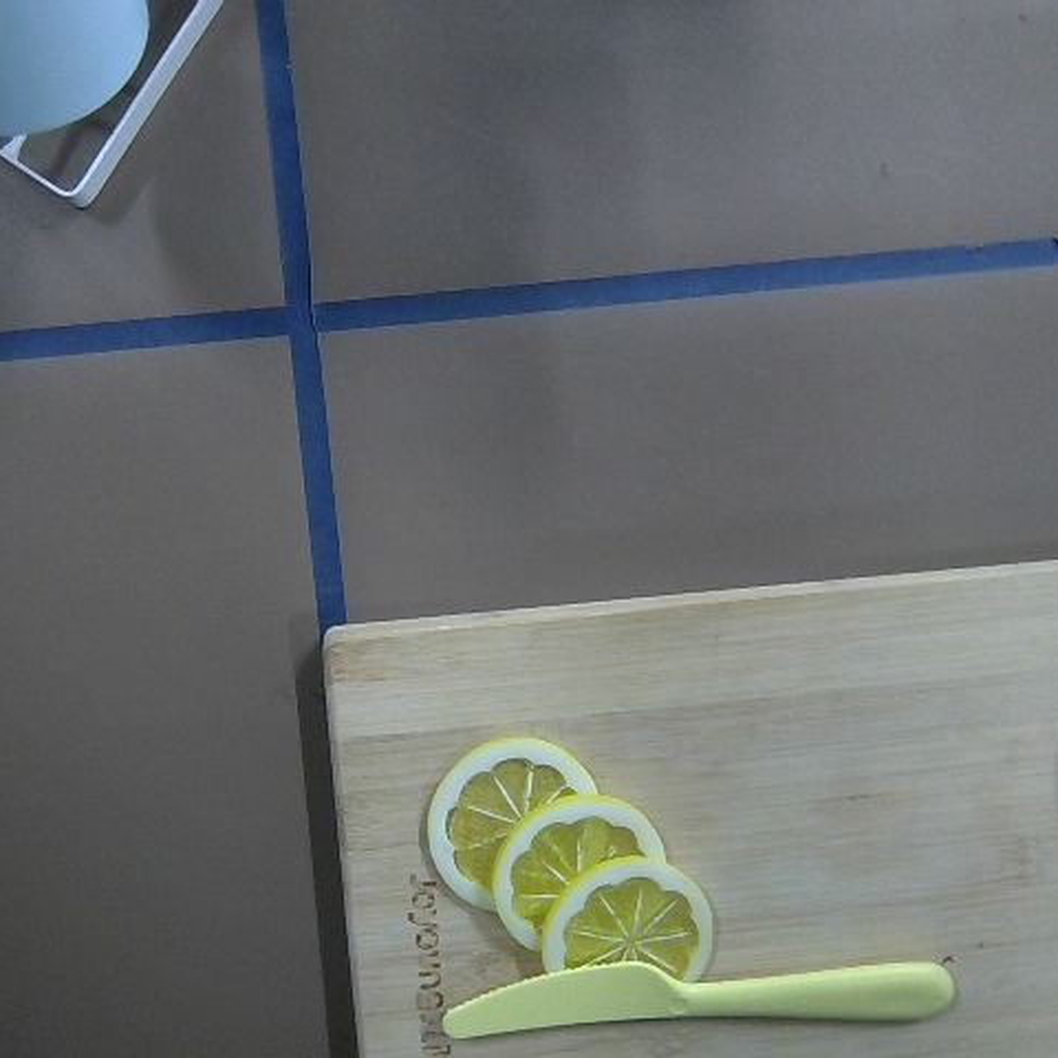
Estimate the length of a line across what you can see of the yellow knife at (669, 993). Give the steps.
Physical size ≈ 16.9 cm
Edge pixels: (463, 1002), (954, 983)
Apparent size = √((954 − 463)² + (1002 − 983)²) = 491 px
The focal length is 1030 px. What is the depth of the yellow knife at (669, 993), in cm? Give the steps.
Distance from the camera = focal length × physical size / apparent size = 1030 × 16.9 / 491 = 35.5 cm
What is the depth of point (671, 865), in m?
0.35
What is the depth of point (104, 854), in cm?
35.3
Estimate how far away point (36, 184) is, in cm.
34.3
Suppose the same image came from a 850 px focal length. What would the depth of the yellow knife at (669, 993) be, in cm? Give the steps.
Distance from the camera = focal length × physical size / apparent size = 850 × 16.9 / 491 = 29.3 cm
